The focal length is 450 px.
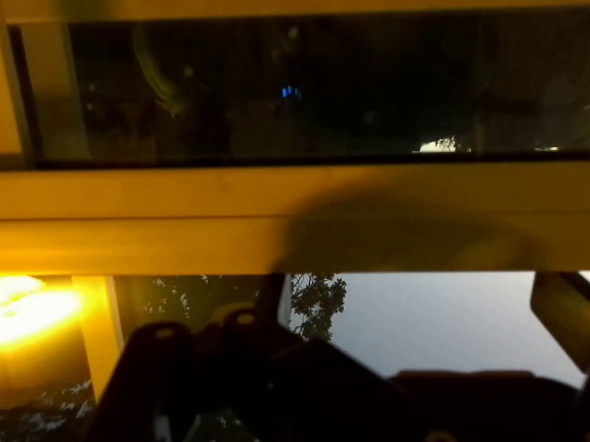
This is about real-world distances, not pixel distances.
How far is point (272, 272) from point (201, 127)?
0.191 feet

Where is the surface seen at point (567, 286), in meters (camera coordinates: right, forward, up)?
(0.082, 0.131, -0.020)

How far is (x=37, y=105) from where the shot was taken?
16.6 centimetres

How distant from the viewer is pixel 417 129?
15.1cm

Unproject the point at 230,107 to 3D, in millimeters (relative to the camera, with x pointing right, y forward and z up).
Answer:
(-22, 158, 40)

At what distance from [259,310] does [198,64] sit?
89 millimetres

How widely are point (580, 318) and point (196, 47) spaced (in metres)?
0.148

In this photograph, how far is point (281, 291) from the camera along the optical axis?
0.135 m

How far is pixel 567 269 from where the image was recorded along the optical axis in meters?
0.130

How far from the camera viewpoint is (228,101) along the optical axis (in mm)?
158

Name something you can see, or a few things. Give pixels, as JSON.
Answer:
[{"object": "top rail", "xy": [111, 196]}]

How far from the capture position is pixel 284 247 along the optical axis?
141 mm

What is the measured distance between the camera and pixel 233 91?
0.516 feet

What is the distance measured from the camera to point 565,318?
13.3 cm
